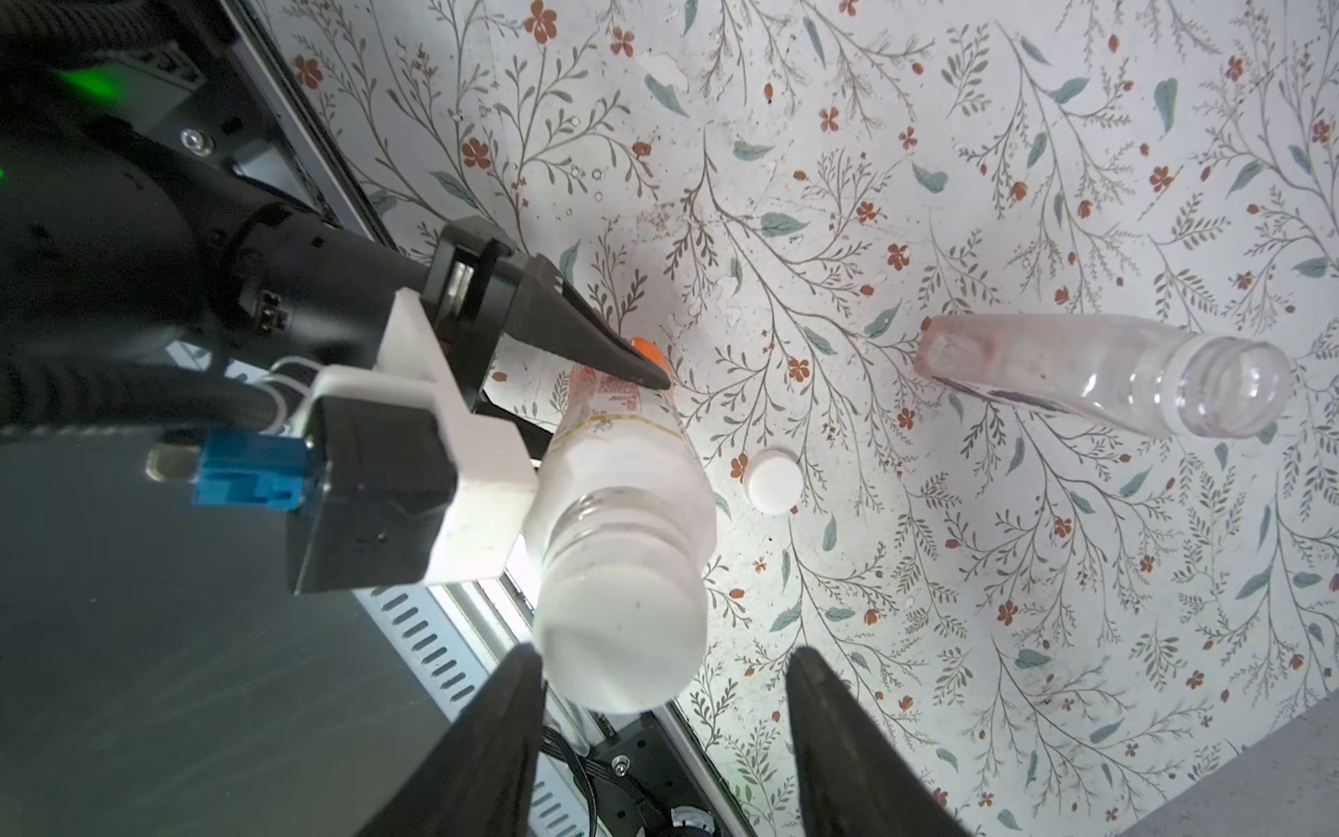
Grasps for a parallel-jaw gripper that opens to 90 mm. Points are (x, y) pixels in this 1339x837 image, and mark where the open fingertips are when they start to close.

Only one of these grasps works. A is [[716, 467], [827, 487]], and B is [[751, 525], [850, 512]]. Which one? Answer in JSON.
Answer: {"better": "A", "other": "misses"}

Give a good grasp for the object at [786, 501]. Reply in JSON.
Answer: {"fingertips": [[742, 515], [801, 446]]}

